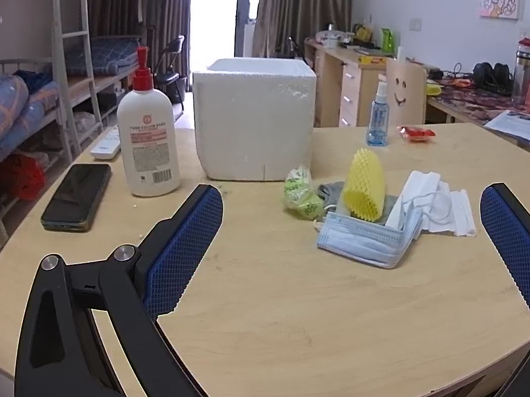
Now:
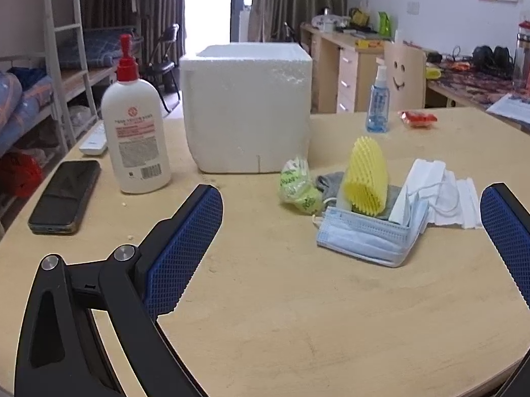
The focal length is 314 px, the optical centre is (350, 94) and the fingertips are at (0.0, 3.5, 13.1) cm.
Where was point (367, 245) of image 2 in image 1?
[364, 247]
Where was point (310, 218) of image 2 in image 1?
[312, 223]
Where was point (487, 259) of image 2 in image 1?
[477, 263]
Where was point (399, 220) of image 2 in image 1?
[395, 225]
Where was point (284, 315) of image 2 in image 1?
[284, 309]
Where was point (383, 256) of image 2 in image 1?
[379, 258]
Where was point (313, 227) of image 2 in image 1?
[314, 231]
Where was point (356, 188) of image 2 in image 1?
[355, 196]
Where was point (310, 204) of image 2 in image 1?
[312, 209]
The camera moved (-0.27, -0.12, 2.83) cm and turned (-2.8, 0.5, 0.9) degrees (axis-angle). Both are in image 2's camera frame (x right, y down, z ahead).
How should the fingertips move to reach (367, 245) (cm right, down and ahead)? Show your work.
Match in image 1: (364, 247)
Lens distortion: too large to triangulate
Depth by eye ≈ 27.5 cm
Right of the camera ≈ 1.6 cm
Down from the camera ≈ 14.4 cm
From the fingertips = (right, down, depth) - fingertips = (1.6, 14.4, 27.5) - (0.0, 3.5, 13.1) = (1.6, 10.9, 14.4) cm
Between the fingers? no
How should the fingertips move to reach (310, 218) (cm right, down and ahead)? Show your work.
Match in image 1: (312, 223)
Lens distortion: too large to triangulate
Depth by eye ≈ 33.9 cm
Right of the camera ≈ -4.6 cm
Down from the camera ≈ 14.3 cm
From the fingertips = (right, down, depth) - fingertips = (-4.6, 14.3, 33.9) - (0.0, 3.5, 13.1) = (-4.6, 10.8, 20.8) cm
Between the fingers? no
